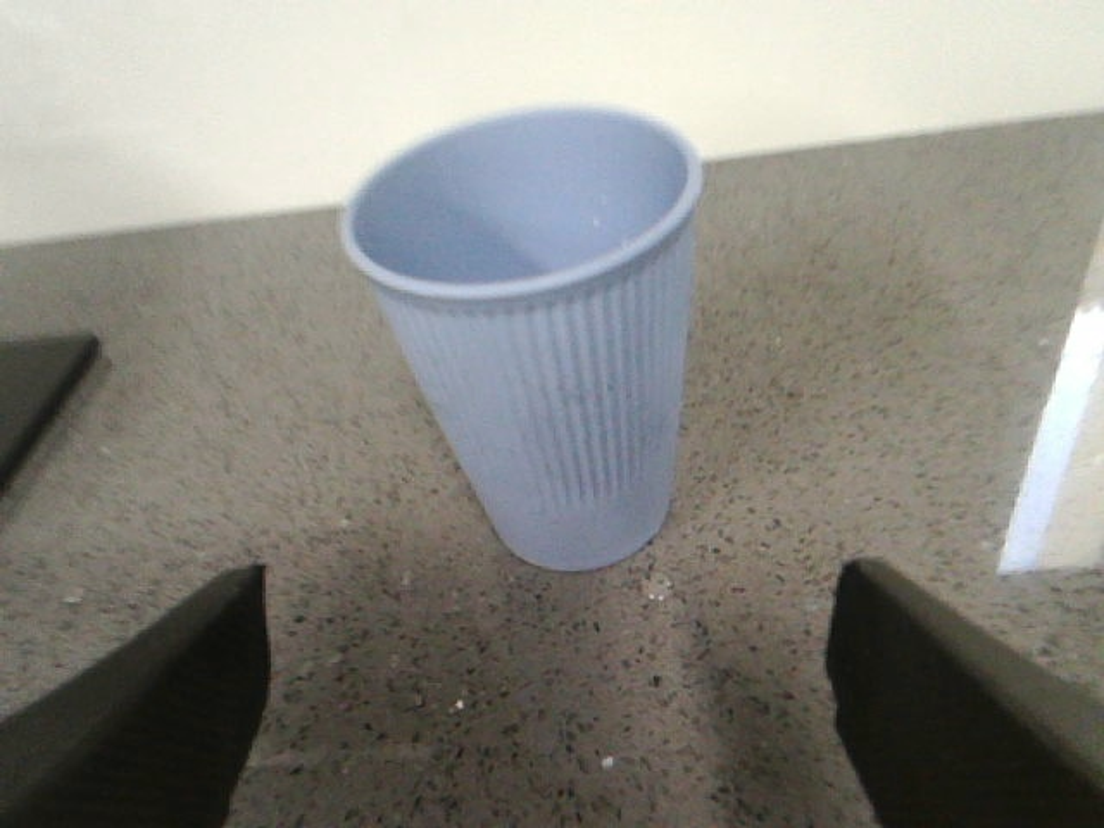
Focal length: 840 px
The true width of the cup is 70 mm.
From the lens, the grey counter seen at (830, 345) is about 300 mm away.
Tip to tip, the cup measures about 110 mm.
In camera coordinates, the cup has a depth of 172 mm.
